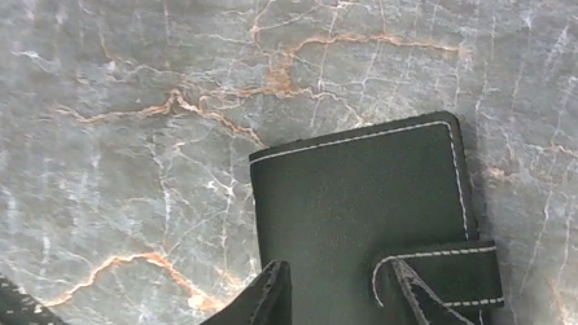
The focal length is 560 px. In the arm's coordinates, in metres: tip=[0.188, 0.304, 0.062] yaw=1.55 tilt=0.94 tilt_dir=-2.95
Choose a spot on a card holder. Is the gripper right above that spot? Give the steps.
Card holder: pixel (362, 192)
Going straight down, the gripper lands at: (370, 262)
Gap right in the picture ~ -0.002 m
Gap up in the picture ~ 0.023 m
Picture right, in the arm's axes = (cos(yaw), sin(yaw)) = (cos(1.55), sin(1.55)) = (0.021, 1.000)
Picture up, in the arm's axes = (-sin(yaw), cos(yaw)) = (-1.000, 0.021)
Move = gap right * picture right + gap up * picture up = -0.002 * (0.021, 1.000) + 0.023 * (-1.000, 0.021) = (-0.023, -0.002) m
Goal = tip + move = (0.188, 0.304) + (-0.023, -0.002) = (0.165, 0.302) m
Distance to move = sqrt((-0.023)**2 + (-0.002)**2) = 0.023 m
Lined up (within 0.02 m)? 0.023 >= 0.02, so no
